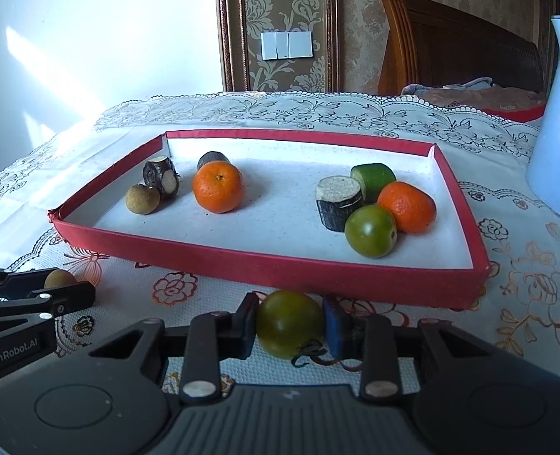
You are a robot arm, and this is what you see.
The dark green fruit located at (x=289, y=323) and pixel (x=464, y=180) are 0.268m apart.
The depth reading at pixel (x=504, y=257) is 0.192m.
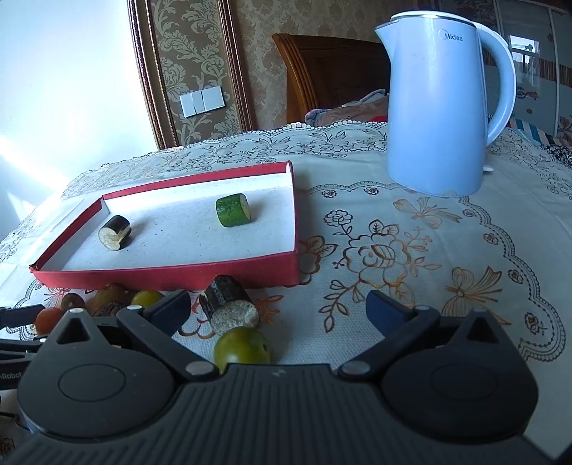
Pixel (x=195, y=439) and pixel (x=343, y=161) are 0.417m apart.
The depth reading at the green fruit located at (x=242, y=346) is 0.137m.
